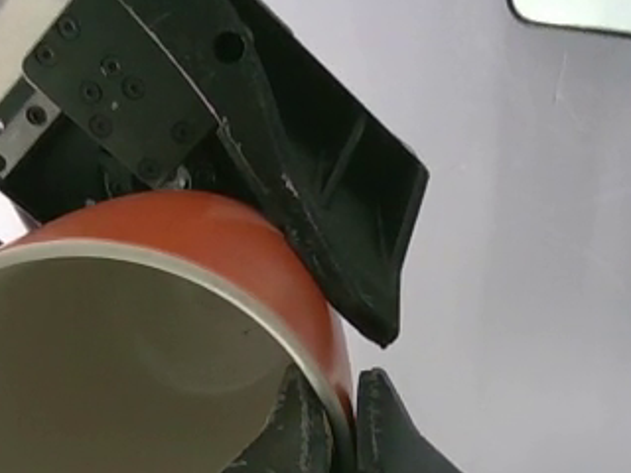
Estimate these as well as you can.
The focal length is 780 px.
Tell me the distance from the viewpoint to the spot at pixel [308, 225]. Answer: About 16.3 cm from the camera.
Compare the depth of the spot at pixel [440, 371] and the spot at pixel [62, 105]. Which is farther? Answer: Looks like the spot at pixel [440, 371].
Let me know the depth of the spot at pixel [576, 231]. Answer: It's 69.2 cm away.
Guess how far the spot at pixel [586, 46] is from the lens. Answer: 63.4 cm.
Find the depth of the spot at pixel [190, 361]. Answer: Somewhere near 18.4 cm.
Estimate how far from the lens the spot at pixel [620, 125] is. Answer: I'd say 65.2 cm.
